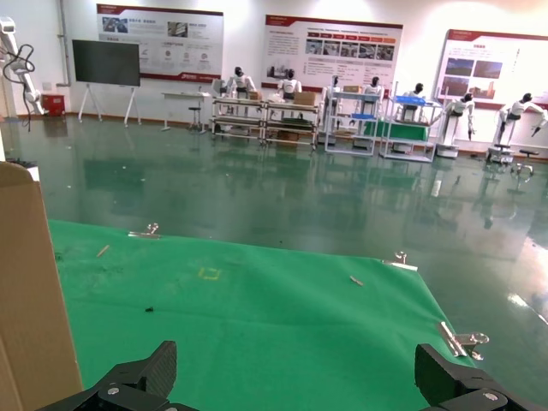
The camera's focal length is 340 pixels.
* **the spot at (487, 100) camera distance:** 15.5 ft.
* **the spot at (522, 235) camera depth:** 8.8 ft.
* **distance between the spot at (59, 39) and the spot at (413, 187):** 19.1 ft.
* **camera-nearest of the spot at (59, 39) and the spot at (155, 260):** The spot at (155, 260).
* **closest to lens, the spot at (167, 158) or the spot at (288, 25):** The spot at (167, 158).
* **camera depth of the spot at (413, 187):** 11.7 ft.
